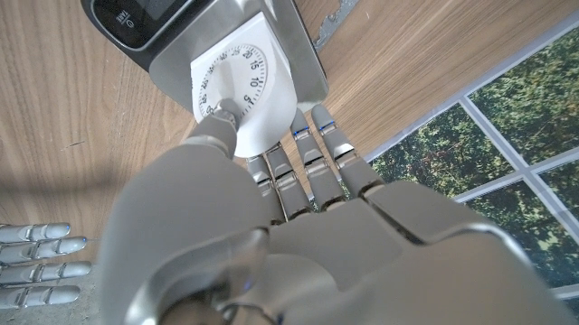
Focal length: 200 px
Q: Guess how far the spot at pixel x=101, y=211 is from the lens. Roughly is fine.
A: 417 mm
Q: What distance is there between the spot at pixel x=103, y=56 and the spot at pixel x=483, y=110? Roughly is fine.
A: 498 mm
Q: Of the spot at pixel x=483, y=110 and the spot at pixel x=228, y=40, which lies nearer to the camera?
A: The spot at pixel x=228, y=40
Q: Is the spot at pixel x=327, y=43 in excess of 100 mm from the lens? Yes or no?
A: Yes
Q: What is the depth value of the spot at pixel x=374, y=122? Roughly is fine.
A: 360 mm
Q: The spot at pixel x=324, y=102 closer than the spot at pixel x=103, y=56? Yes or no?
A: No
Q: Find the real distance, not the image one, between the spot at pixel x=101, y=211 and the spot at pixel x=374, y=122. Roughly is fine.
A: 563 mm
